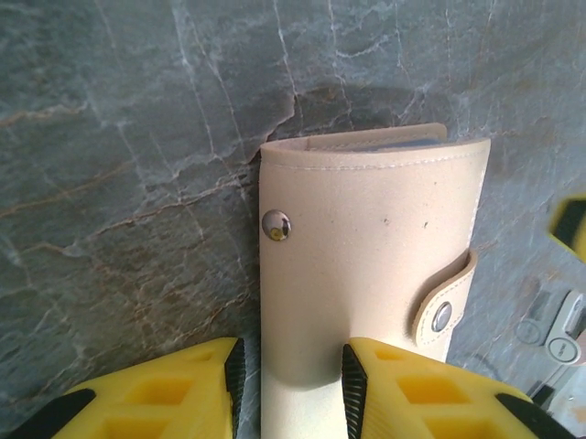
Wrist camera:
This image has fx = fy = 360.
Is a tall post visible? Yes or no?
no
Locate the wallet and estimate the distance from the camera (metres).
(366, 238), 0.080 m
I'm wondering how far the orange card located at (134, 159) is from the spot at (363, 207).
not in frame
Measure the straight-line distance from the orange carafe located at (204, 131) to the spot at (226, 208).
not found
